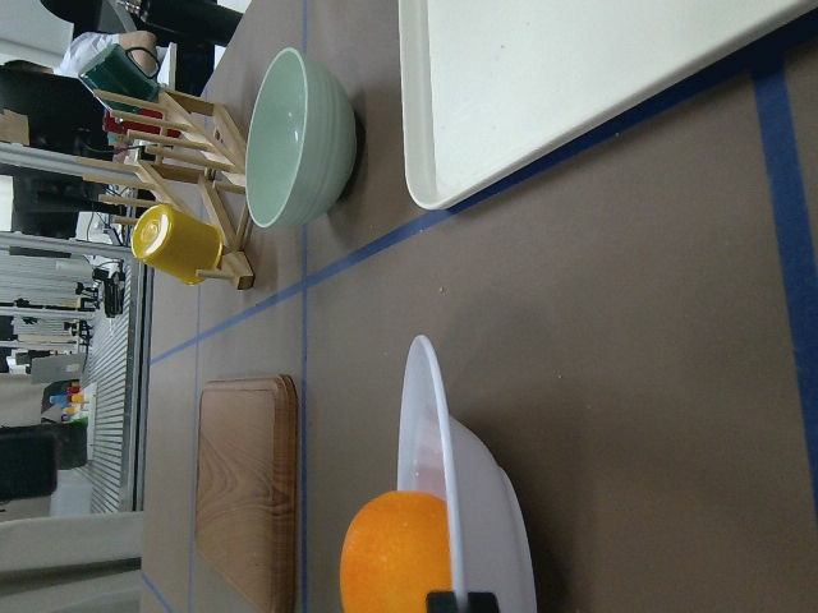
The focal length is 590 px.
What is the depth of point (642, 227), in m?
0.233
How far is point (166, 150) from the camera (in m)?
0.708
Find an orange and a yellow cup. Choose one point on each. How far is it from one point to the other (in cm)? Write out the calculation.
Orange: at (396, 562), depth ≈ 24.2 cm
Yellow cup: at (174, 243), depth ≈ 61.8 cm
Offset across the image ≈ 29.5 cm
Depth offset = 61.8 − 24.2 = 37.6 cm
Straight-line distance = √(offset across the image² + depth offset²) = √(29.5² + 37.6²) = 47.8 cm
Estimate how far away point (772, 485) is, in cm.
18.4
